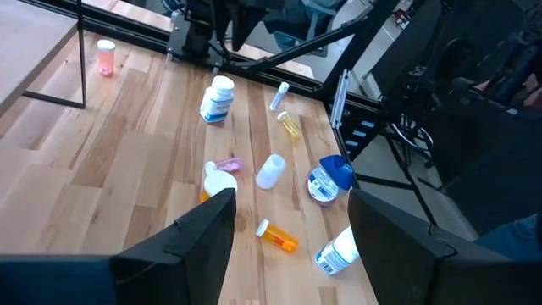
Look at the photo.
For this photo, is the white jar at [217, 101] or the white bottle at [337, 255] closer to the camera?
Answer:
The white bottle, by the look of it.
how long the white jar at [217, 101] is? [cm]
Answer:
About 9.3 cm, I think.
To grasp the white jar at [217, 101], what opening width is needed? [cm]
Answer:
5.2 cm
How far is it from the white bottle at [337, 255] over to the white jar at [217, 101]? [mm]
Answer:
334 mm
